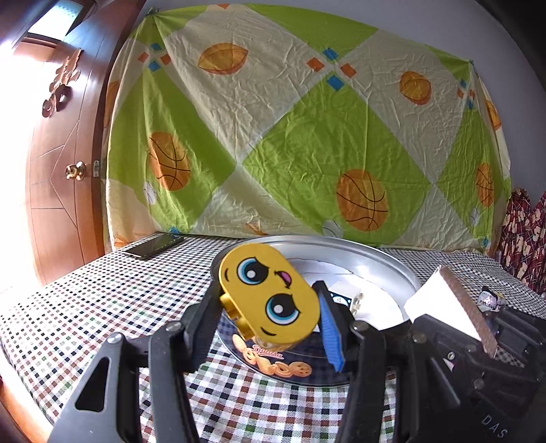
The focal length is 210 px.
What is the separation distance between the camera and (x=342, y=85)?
16.33 inches

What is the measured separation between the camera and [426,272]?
37.9 centimetres

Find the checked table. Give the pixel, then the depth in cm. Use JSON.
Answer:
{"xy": [102, 307], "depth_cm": 20.9}

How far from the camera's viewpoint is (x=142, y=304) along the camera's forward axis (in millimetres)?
238

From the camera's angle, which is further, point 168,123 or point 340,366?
point 168,123

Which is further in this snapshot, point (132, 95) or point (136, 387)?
point (132, 95)

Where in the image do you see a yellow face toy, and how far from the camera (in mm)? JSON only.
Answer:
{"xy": [270, 293], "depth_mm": 103}

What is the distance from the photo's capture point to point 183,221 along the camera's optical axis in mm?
528

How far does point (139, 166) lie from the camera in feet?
1.657

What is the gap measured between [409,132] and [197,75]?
1.981 ft

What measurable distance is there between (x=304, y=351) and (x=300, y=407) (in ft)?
0.176

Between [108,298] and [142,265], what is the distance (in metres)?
0.129

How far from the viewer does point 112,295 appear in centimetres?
24.0

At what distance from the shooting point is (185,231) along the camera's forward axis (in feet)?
1.763

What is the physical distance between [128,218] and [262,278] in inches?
24.35

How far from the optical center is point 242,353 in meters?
0.169

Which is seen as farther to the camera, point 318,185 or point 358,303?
point 318,185

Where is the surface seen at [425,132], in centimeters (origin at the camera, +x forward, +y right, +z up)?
(42.2, 45.9, 29.2)

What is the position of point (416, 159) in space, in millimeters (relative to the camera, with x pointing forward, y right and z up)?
(447, 416, 205)
